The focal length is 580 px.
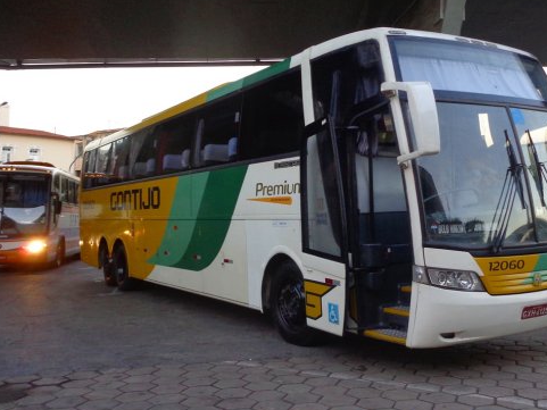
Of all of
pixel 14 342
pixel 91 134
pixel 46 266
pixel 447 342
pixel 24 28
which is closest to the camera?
pixel 447 342

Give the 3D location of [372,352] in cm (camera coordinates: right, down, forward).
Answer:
(111, 165, 645)

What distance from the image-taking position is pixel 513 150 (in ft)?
17.9

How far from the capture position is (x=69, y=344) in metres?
7.15

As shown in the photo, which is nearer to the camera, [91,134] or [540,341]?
[540,341]

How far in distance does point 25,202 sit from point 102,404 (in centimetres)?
1293

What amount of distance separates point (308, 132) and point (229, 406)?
116 inches

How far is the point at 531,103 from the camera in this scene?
5.79 m

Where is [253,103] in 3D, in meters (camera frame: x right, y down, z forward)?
(-0.27, -1.34, 7.59)

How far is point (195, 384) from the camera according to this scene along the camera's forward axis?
5383mm

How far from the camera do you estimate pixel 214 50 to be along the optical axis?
16341 millimetres

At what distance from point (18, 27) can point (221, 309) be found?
31.4 ft

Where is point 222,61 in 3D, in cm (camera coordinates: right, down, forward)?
(-158, -443, 1774)

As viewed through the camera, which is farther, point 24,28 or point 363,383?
point 24,28

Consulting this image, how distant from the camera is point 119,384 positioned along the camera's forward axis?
17.9 ft

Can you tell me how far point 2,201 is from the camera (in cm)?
1623

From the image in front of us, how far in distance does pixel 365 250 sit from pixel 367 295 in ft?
1.48

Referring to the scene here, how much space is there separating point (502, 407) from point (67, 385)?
3.83 metres

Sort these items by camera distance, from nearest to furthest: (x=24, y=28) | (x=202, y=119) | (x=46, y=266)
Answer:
1. (x=202, y=119)
2. (x=24, y=28)
3. (x=46, y=266)

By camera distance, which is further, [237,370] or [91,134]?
[91,134]

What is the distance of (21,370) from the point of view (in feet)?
19.7

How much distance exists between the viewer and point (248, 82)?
774cm

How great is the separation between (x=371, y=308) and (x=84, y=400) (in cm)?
277
